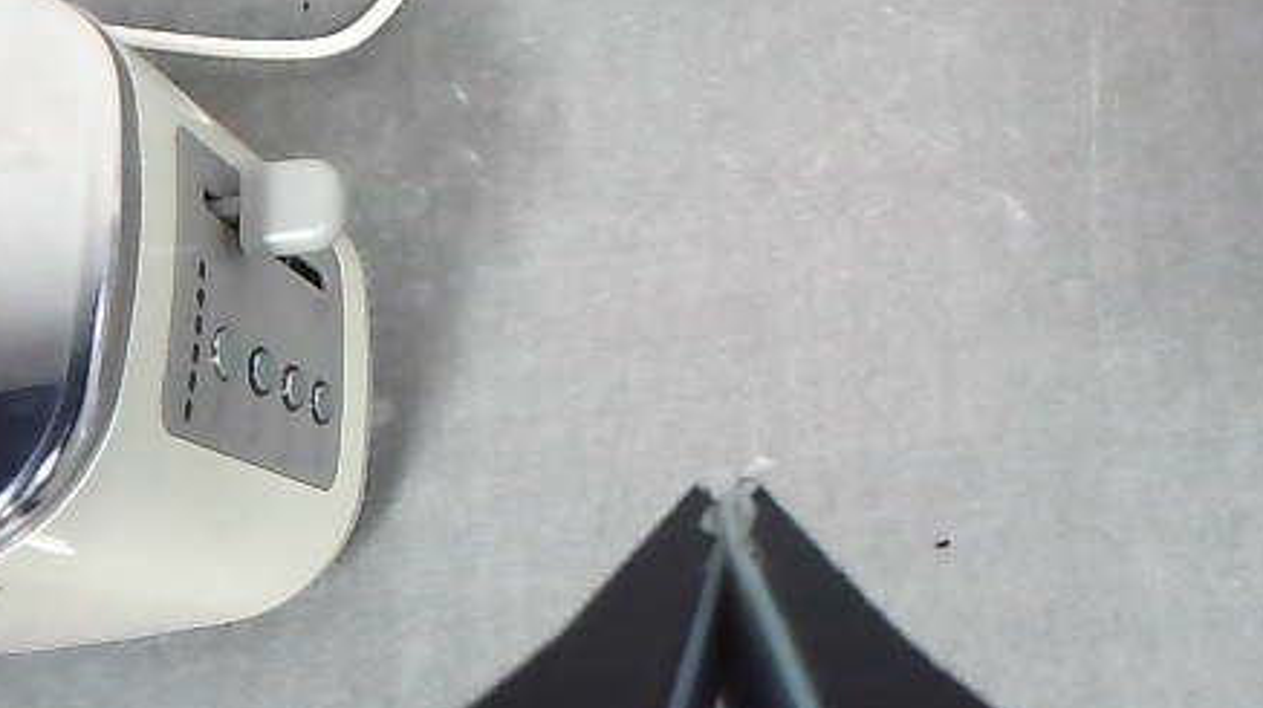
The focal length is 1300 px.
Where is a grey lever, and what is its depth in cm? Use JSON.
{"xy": [284, 200], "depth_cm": 35.4}
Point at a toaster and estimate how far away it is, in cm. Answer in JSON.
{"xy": [65, 354], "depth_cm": 30.0}
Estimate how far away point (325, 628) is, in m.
0.453
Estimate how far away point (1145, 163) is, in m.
0.477
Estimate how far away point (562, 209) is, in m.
0.494
